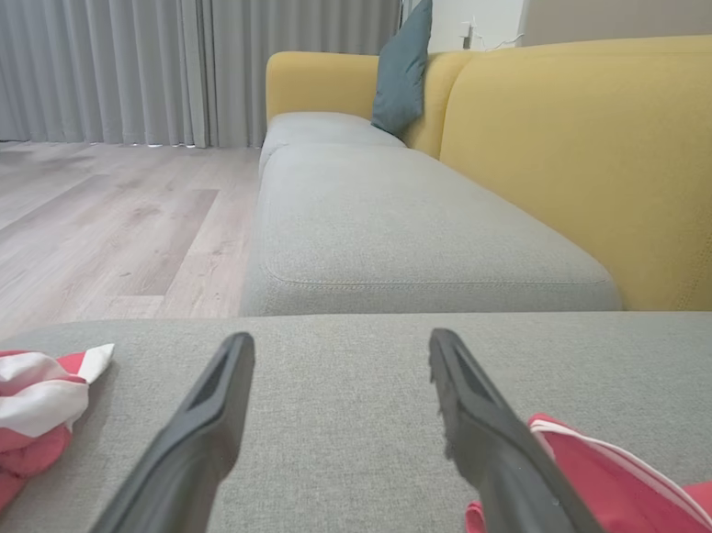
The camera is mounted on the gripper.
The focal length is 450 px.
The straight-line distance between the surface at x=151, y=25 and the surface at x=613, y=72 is 132.0 inches.
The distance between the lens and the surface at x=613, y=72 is 32.0 inches.
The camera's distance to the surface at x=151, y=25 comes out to 126.7 inches.
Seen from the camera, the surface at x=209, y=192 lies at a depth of 90.5 inches.
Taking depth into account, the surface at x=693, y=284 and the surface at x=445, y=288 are 13.9 inches apart.
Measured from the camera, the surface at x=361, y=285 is 23.8 inches away.
